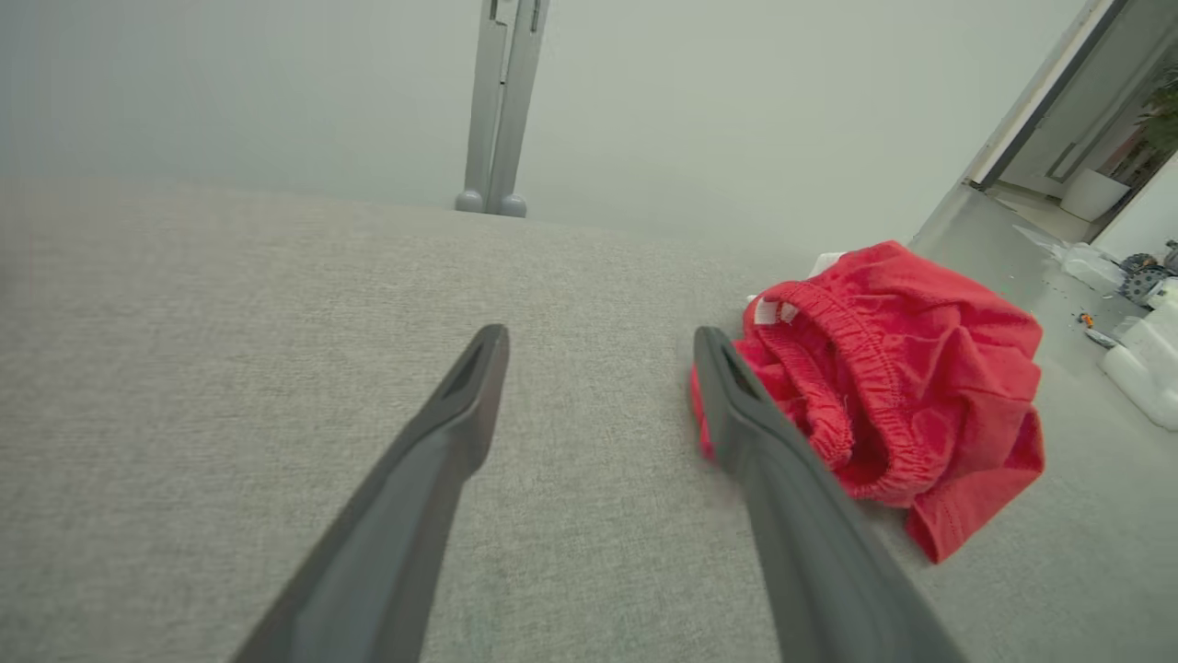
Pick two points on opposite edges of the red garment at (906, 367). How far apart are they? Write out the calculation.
Real size ~ 14.0 cm
Endpoints: (822, 273), (1018, 492)
Apparent size = sqrt((1018 - 822)**2 + (492 - 273)**2) = 294 px
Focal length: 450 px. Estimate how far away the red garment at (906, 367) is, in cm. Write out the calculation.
Distance from the camera = focal length * real size / apparent size = 450 * 14.0 / 294 = 21.4 cm
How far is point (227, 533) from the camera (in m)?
0.148
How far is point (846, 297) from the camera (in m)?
0.224
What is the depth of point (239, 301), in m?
0.227
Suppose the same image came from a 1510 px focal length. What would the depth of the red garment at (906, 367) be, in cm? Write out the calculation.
Distance from the camera = focal length * real size / apparent size = 1510 * 14.0 / 294 = 71.9 cm
